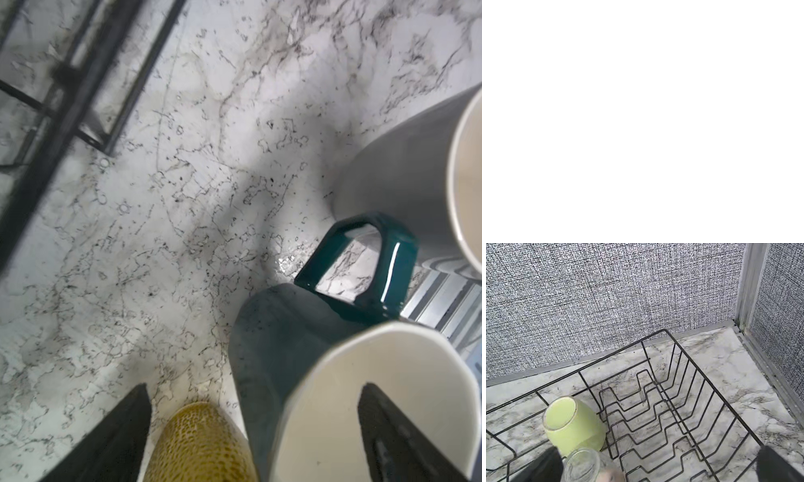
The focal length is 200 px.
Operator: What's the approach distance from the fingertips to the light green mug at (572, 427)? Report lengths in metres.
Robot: approx. 0.161m
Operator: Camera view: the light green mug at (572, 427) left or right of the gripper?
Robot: left
